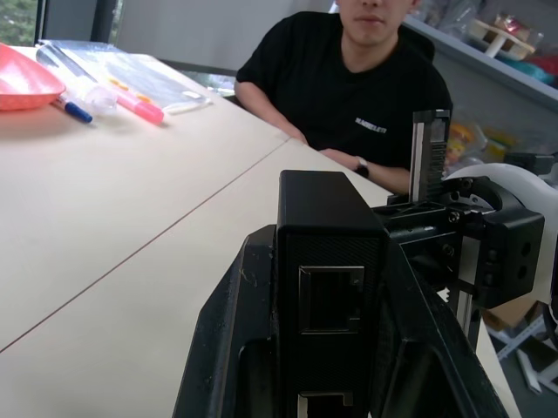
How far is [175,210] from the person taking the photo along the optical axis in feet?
1.094

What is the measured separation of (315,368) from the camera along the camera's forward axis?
72mm

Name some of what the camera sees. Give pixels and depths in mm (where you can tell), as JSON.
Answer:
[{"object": "small black box", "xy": [330, 262], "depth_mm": 68}, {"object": "table", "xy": [112, 226]}, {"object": "person", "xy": [348, 78], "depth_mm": 840}]

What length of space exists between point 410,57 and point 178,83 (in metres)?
0.562

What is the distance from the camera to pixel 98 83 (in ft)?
1.565

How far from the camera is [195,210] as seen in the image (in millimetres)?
349

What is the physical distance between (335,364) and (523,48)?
4.832 feet

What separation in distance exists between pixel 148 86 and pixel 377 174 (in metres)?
0.553

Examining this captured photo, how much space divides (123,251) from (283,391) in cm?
22.5

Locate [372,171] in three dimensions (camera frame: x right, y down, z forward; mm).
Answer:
(232, -98, 849)

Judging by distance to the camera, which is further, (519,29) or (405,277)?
(519,29)

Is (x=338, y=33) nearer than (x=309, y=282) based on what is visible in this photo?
No

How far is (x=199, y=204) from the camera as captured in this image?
0.361m

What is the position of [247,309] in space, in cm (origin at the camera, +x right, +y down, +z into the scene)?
(-0.5, 1.7, 5.9)

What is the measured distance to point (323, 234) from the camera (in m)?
0.068

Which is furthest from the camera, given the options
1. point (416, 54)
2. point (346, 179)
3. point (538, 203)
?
point (416, 54)

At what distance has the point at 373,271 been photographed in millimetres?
69

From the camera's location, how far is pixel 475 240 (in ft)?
0.413
